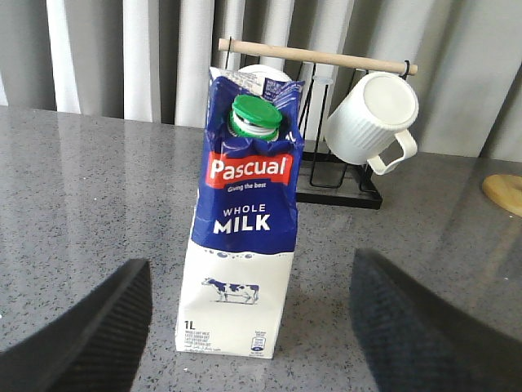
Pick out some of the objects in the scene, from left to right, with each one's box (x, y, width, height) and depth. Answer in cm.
blue white milk carton: [175, 77, 128, 282], 24.5 cm
black dish rack: [219, 38, 198, 172], 57.1 cm
white mug: [324, 72, 94, 103], 43.9 cm

